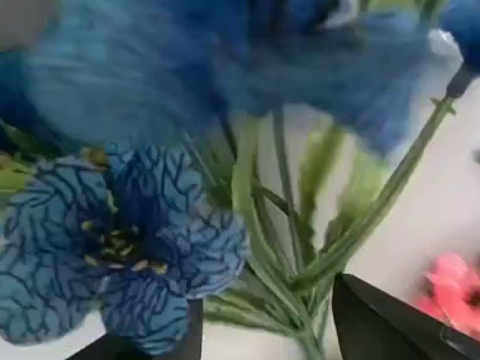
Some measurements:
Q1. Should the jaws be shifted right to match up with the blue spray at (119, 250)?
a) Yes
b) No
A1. b)

